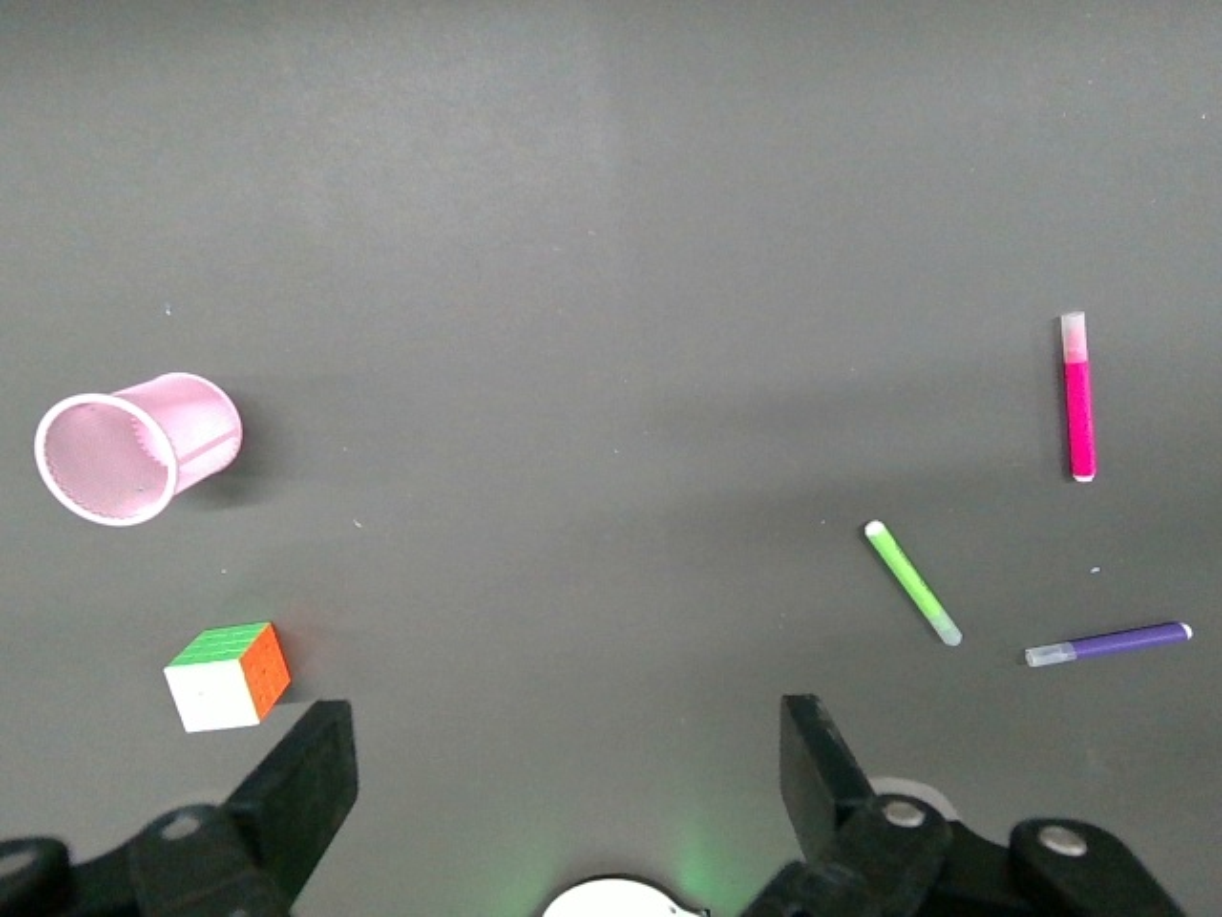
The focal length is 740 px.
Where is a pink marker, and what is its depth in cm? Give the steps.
Location: (1079, 415)
Endpoints: (1072, 314), (1085, 480)
Size in the image = √((1085 - 1072)² + (480 - 314)²) = 167 px
Physical size ≈ 13.0 cm
Depth = focal length · physical size / size in the image = 740 · 13.0 / 167 = 57.6 cm
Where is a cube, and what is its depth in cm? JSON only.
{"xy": [226, 679], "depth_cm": 57.0}
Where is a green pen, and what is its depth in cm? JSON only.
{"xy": [884, 543], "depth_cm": 58.6}
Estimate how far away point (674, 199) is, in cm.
51.9
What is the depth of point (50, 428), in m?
0.473
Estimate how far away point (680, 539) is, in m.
0.597
